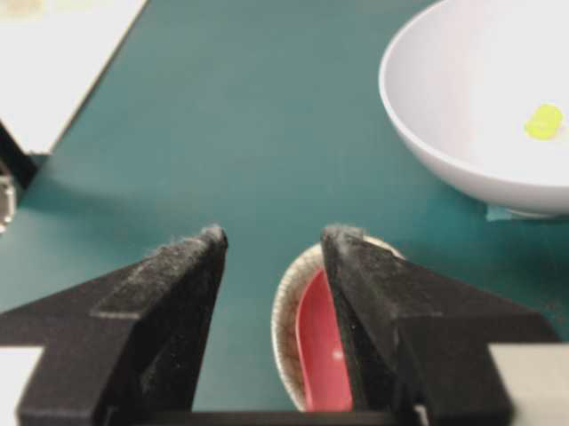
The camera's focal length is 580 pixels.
From where the camera stands, is the spot at (60, 131) or the spot at (292, 385) closer? The spot at (292, 385)
Find the depth of the spot at (68, 179). 39.1 centimeters
Please give distance of the spot at (388, 88) from the spot at (68, 366). 21.8 centimeters
distance from camera to the spot at (68, 366)? 7.5 centimeters
